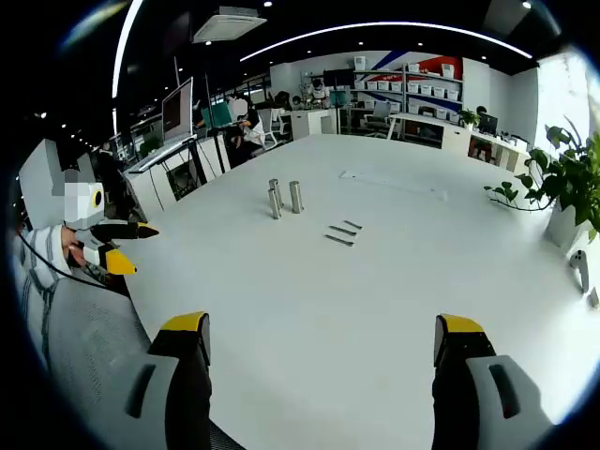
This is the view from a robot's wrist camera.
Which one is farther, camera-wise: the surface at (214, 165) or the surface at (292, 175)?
the surface at (214, 165)

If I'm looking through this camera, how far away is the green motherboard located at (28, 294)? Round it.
The camera can't see the green motherboard from here.

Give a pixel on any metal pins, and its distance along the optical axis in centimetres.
(296, 197), 39 centimetres

